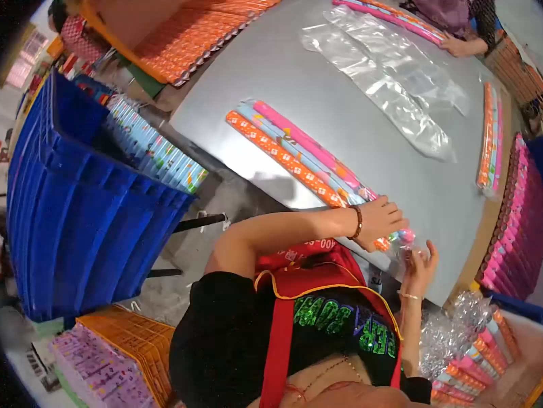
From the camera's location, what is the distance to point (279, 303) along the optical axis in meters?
0.253

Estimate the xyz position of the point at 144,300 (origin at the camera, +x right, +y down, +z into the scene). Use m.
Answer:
(-0.862, 0.627, 1.088)

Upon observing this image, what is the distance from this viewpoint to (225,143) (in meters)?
1.427

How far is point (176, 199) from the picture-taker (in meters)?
0.477

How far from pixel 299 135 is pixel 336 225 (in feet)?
0.689

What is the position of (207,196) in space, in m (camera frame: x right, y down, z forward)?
(-0.346, -0.038, 1.096)

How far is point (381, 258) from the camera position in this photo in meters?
0.397

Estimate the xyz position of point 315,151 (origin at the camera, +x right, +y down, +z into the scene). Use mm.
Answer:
(90, -109, 416)

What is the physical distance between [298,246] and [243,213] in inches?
22.14

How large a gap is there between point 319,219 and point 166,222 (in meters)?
0.390

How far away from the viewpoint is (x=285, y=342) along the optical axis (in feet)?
0.615

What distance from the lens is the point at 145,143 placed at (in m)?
0.572

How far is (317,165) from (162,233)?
43.2cm

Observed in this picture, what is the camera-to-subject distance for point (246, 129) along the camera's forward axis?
1.498 feet

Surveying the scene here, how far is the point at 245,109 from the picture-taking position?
46.4 cm

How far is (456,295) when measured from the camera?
34.8 centimetres

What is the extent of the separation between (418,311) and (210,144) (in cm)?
165.8
